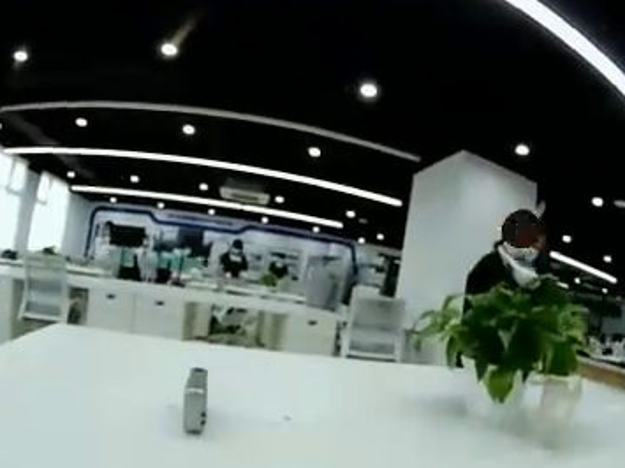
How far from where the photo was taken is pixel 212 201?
5.51 m

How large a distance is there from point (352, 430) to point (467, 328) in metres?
0.33

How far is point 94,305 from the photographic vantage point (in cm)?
236.3

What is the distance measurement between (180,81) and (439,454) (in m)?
3.65

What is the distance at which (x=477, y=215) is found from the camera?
3278 millimetres

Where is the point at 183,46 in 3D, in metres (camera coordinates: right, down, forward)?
(-1.073, -1.629, 2.724)

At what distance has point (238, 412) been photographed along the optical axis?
559mm

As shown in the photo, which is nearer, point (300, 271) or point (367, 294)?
point (367, 294)

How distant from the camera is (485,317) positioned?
2.226 ft

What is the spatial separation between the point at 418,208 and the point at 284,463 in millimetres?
3895

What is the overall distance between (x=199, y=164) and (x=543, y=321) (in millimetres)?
5060

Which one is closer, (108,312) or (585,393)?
(585,393)

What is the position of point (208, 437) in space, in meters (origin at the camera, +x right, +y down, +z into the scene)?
(-0.150, 0.273, 0.444)

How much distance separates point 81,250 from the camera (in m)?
5.59

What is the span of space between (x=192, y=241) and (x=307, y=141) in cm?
231.1

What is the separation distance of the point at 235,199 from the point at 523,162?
381.8cm

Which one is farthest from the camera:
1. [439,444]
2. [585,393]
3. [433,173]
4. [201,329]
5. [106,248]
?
[106,248]

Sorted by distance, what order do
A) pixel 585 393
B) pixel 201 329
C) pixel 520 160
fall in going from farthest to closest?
1. pixel 201 329
2. pixel 520 160
3. pixel 585 393

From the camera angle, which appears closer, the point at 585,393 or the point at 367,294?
the point at 585,393

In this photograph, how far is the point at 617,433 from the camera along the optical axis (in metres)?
0.58

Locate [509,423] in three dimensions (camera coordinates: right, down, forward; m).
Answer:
(0.432, 0.394, 0.647)

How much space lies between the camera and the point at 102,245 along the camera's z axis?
16.865ft

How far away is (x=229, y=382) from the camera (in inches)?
28.66
